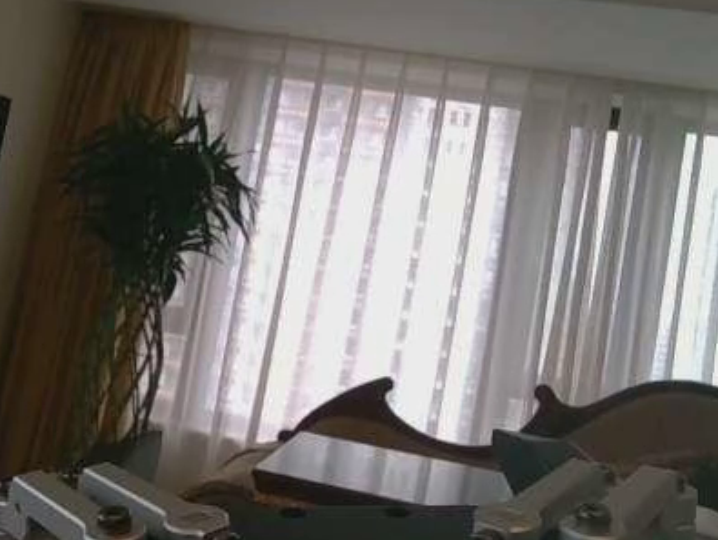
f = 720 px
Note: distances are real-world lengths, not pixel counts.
* **measured distance the spot at pixel 111,64 to the spot at pixel 344,231:** 1.29m
* **measured distance the spot at pixel 409,8 to the spot at pixel 577,388:** 1.69m
* **measured distance the spot at pixel 142,337 to the spot at pixel 644,364:** 2.15m
* **depth reading for the spot at pixel 29,448:** 2.99m
* **closer: the spot at pixel 409,8 or the spot at pixel 142,337:** the spot at pixel 409,8
* **the spot at pixel 111,64 distance to camera:** 3.15m
